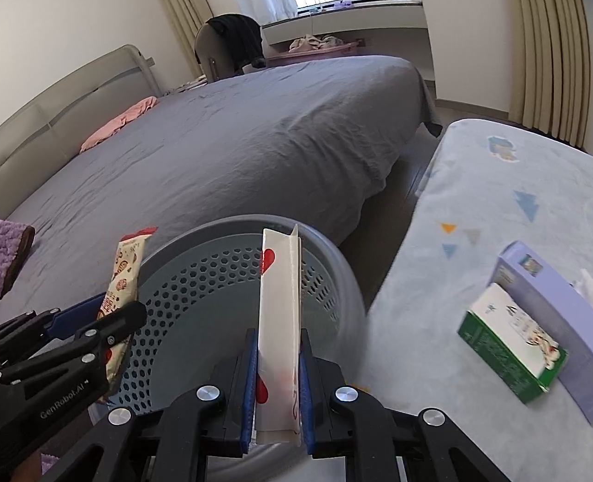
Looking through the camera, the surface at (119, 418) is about 53 mm away.
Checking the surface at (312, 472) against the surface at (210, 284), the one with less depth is the surface at (312, 472).
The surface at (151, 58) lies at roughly 1972 mm from the camera.
